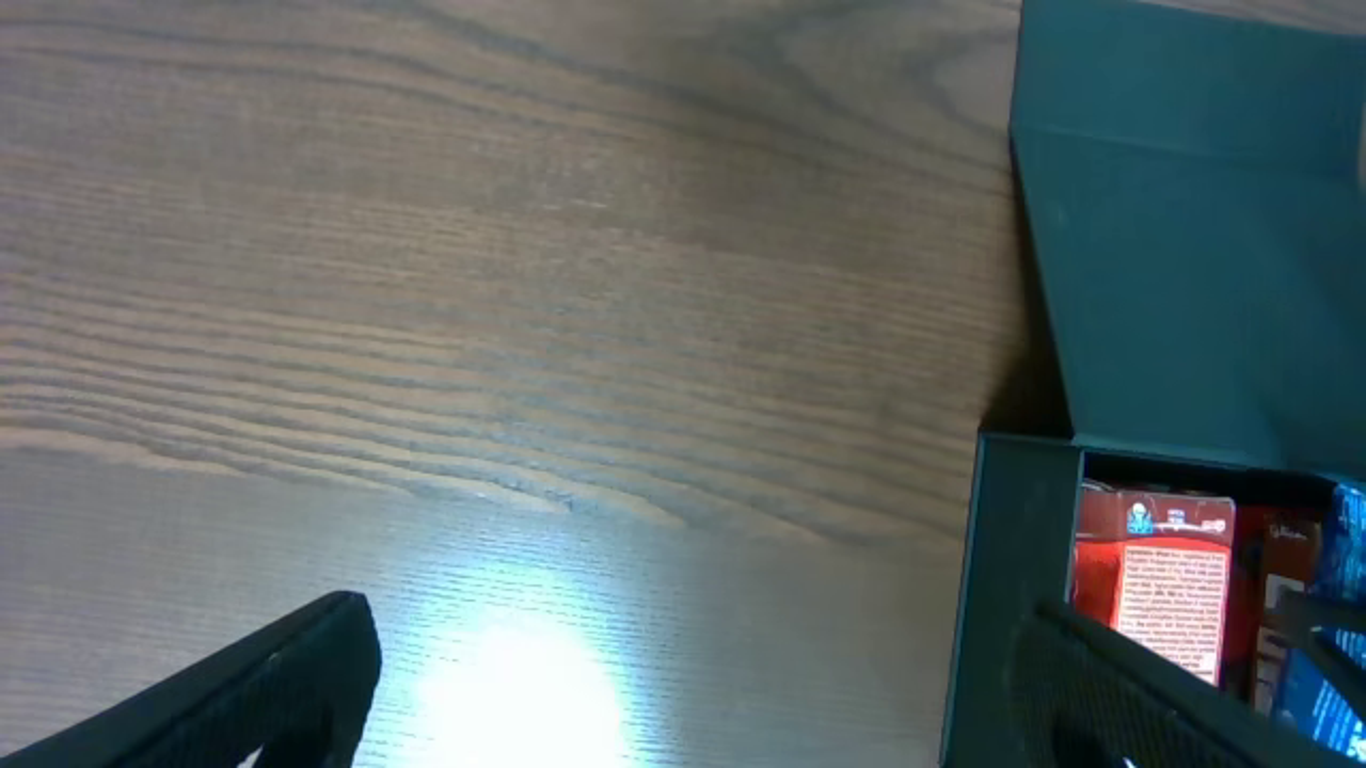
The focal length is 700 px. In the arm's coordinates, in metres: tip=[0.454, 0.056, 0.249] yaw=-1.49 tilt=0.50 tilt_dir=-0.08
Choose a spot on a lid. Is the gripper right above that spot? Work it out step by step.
Lid: pixel (1187, 109)
Spot straight below the gripper: (639, 468)
Error right in the image ≈ 0.294 m
Error up in the image ≈ 0.198 m
Image right, in the arm's axes = (cos(yaw), sin(yaw)) = (cos(-1.49), sin(-1.49)) = (0.081, -0.997)
Image up, in the arm's axes = (-sin(yaw), cos(yaw)) = (0.997, 0.081)
Move = error right × image right + error up × image up = 0.294 × (0.081, -0.997) + 0.198 × (0.997, 0.081) = (0.221, -0.277) m
Target = tip + move = (0.454, 0.056) + (0.221, -0.277) = (0.675, -0.221) m
Length of the move = √(0.221² + (-0.277)²) = 0.354 m
Lined up (within 0.02 m)? 0.354 ≥ 0.02, so no
